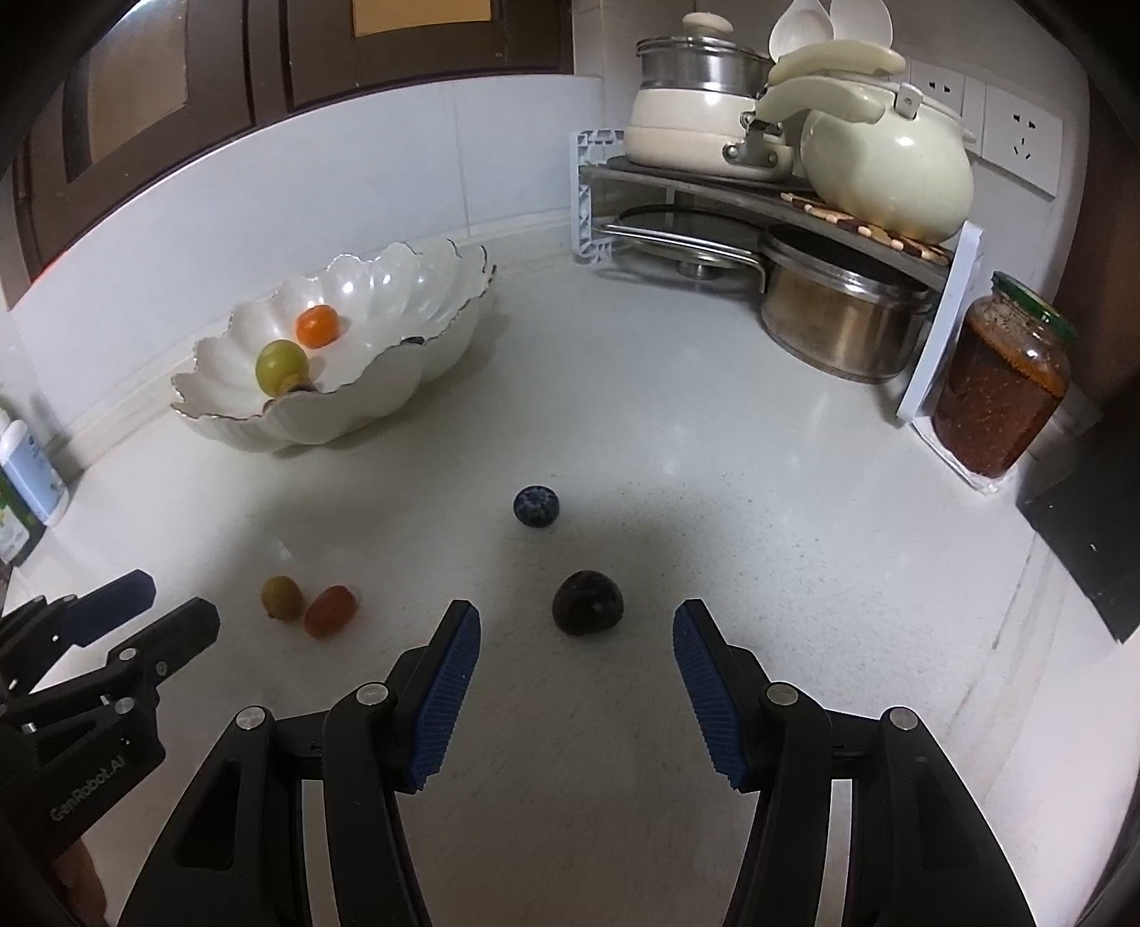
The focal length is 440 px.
Q: To keep the cream kettle seen at (884, 172) from colliding with the yellow-brown fruit seen at (282, 597), which sideways direction in the image should it not be moved, right or left?
A: left
Q: For a person facing the camera, which one is on their left, the yellow-brown fruit seen at (282, 597) or the cream kettle seen at (884, 172)?
A: the cream kettle
